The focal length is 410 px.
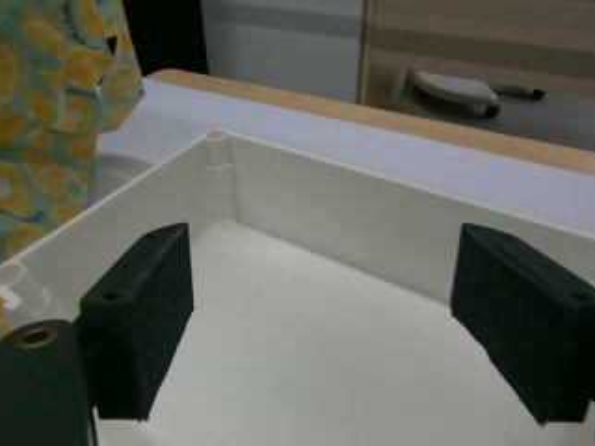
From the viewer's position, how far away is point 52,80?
0.28 m

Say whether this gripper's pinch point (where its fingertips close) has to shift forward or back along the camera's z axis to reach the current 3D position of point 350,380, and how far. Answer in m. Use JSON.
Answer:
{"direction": "forward", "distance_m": 0.129}

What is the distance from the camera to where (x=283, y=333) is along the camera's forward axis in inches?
10.51

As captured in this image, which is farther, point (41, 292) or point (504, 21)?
point (504, 21)

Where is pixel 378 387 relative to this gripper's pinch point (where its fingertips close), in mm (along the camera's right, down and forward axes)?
(41, 90, 125)

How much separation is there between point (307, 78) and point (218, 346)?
60.04 inches

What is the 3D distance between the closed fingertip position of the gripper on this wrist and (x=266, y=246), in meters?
0.22

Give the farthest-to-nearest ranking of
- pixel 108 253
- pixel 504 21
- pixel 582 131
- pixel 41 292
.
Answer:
1. pixel 582 131
2. pixel 504 21
3. pixel 108 253
4. pixel 41 292

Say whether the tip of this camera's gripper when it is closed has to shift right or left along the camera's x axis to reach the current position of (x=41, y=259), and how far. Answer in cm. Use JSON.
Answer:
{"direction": "left", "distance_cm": 15.0}

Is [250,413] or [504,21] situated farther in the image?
[504,21]

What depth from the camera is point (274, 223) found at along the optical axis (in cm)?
33.7

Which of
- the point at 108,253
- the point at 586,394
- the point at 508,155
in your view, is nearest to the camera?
the point at 586,394

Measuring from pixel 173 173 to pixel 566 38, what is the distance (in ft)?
4.42

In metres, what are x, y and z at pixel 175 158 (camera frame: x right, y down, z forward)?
(-0.089, -0.047, 0.292)

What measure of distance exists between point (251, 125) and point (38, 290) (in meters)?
0.34

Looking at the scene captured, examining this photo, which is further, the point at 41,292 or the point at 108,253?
the point at 108,253

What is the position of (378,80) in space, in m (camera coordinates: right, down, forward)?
(0.329, -0.580, 1.652)

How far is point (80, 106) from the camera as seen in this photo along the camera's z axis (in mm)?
327

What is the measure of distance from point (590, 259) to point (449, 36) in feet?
4.34

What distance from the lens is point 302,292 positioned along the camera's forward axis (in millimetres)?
294

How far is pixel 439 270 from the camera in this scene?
27.7cm

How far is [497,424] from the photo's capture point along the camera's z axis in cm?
21.9

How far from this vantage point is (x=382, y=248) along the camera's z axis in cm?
29.3

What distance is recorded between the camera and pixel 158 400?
0.23 meters

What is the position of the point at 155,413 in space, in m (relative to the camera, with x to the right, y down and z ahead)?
(-0.080, 0.108, 0.225)

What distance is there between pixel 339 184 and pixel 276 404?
14.9 centimetres

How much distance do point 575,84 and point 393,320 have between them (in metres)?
1.34
